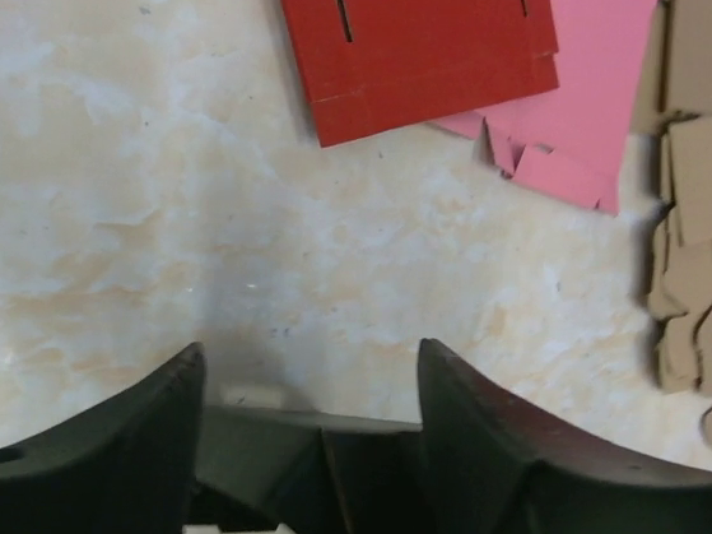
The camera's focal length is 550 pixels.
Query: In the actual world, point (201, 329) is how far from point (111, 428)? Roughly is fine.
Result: About 16 centimeters.
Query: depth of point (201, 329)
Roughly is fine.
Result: About 24 centimeters.
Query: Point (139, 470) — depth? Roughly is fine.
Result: About 9 centimeters.
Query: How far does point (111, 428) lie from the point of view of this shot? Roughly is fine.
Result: About 8 centimeters.
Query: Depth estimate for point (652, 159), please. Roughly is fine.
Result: About 41 centimeters.
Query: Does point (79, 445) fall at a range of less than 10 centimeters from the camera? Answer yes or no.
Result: Yes.
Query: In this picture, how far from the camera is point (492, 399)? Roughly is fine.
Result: About 11 centimeters.
